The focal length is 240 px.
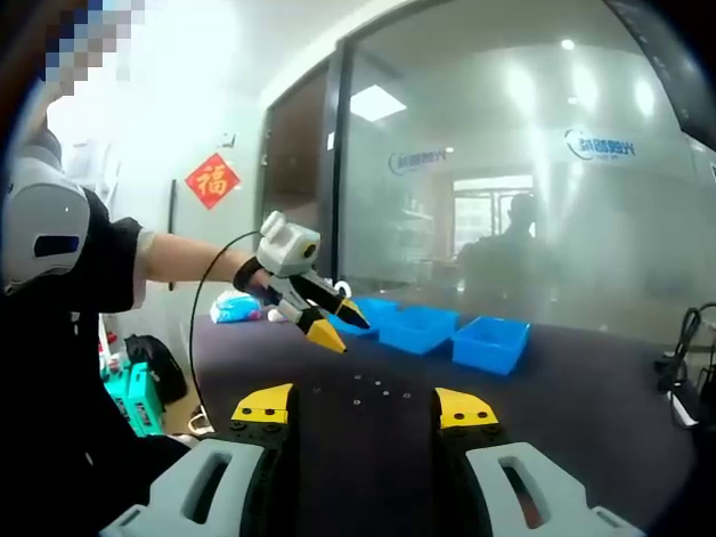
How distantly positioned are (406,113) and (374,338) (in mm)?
815

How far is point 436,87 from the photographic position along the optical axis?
0.681 metres

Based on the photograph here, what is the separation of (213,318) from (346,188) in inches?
30.00

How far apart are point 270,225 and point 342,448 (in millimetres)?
270

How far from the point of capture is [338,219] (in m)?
1.063

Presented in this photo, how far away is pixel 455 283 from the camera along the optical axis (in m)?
0.718

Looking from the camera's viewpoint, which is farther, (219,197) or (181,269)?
(219,197)

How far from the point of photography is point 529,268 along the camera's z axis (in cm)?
54.7

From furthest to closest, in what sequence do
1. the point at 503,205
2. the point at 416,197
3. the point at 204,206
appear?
the point at 204,206 > the point at 416,197 > the point at 503,205

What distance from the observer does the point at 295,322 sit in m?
0.279

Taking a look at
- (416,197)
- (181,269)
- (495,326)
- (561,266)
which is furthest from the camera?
(416,197)

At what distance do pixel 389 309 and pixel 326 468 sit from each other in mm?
466

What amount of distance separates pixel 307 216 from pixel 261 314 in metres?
0.823

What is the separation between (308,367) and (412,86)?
101.5cm

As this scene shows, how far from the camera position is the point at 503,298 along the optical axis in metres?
0.606

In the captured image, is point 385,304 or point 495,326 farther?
point 385,304

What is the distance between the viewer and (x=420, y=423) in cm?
22.4

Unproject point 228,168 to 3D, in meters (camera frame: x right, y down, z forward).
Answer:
(-0.990, -0.768, 1.542)

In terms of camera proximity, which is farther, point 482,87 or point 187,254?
point 482,87

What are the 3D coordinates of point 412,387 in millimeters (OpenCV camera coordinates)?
(75, 167, 307)

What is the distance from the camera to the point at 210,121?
1375 mm

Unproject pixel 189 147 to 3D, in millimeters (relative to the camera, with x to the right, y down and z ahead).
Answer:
(-1269, -914, 1321)

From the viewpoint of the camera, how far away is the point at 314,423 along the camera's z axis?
8.96 inches
